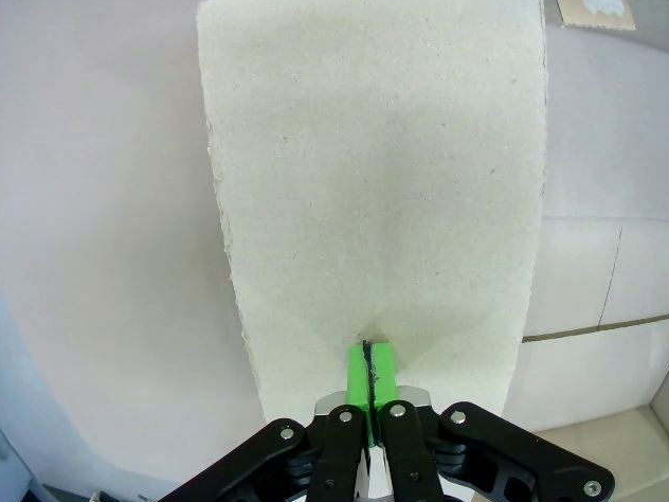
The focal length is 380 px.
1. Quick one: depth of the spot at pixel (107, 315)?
29.8 centimeters.
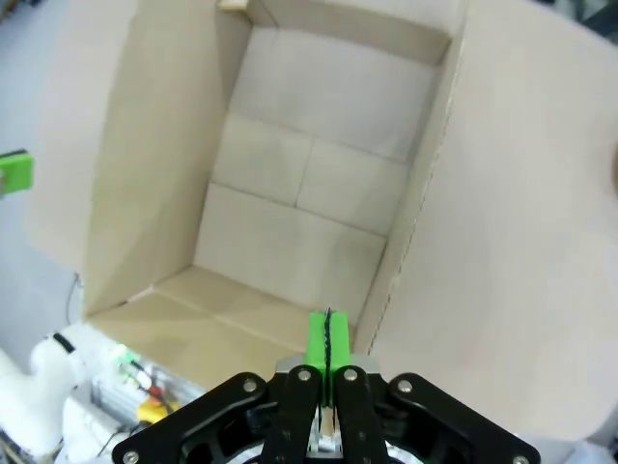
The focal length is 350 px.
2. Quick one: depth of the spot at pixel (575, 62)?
32.4 centimeters.
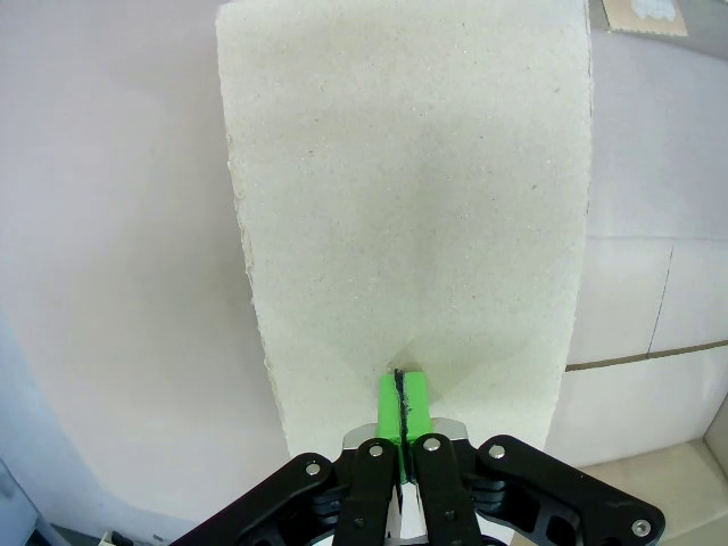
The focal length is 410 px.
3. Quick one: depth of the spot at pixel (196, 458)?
35.0 centimeters.
